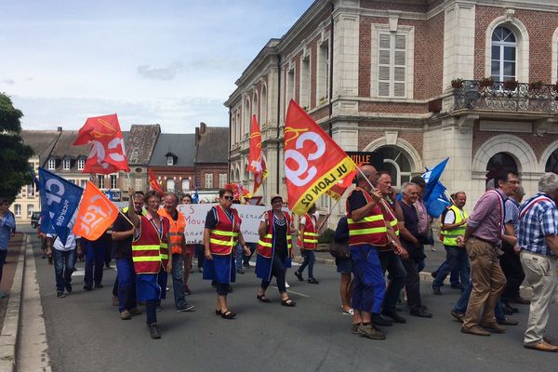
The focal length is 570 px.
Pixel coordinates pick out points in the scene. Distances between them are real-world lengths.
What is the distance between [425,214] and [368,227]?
6.07 feet

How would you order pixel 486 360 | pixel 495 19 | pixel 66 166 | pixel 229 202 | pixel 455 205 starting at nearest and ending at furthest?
pixel 486 360 → pixel 229 202 → pixel 455 205 → pixel 495 19 → pixel 66 166

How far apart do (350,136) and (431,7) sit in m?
6.19

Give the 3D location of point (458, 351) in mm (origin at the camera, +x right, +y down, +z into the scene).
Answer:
(1912, 1754, 6027)

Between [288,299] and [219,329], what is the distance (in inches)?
72.9

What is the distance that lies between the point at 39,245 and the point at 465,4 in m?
20.8

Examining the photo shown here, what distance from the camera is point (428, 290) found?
407 inches

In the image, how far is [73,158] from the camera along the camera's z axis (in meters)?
73.2

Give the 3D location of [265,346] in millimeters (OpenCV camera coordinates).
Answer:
(-150, 1780, 6293)

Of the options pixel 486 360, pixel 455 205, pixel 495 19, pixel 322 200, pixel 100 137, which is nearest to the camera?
pixel 486 360

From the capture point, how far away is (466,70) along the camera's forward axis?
2144cm

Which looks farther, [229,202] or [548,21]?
[548,21]

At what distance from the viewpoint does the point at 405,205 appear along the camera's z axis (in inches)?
304

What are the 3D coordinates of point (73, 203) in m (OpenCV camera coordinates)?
(-3.25, 0.27, 8.99)

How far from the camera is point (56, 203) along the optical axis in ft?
29.2

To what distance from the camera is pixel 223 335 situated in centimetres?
683

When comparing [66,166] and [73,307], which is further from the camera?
[66,166]

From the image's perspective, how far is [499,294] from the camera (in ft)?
22.1

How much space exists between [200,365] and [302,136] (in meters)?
3.04

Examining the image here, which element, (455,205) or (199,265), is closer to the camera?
(455,205)

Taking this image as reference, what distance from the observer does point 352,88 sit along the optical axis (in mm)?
23172

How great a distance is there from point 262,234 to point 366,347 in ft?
10.1

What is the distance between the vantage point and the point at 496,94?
20.8 m
